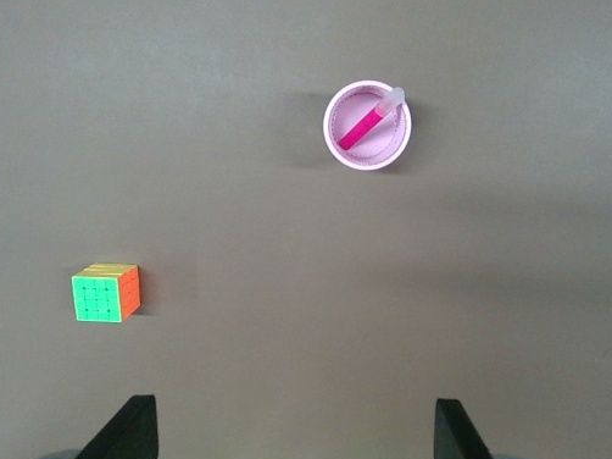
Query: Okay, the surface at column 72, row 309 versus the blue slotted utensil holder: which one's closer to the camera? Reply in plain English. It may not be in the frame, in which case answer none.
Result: none
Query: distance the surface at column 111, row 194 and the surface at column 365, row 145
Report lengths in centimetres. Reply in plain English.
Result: The vector from the surface at column 111, row 194 to the surface at column 365, row 145 has a length of 33.3 cm.
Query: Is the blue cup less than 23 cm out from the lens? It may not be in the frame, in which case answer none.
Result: none
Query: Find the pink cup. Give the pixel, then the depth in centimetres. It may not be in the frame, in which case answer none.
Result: column 328, row 128, 49.2 cm
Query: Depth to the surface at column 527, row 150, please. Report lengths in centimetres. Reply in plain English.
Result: In camera coordinates, the surface at column 527, row 150 has a depth of 56.8 cm.
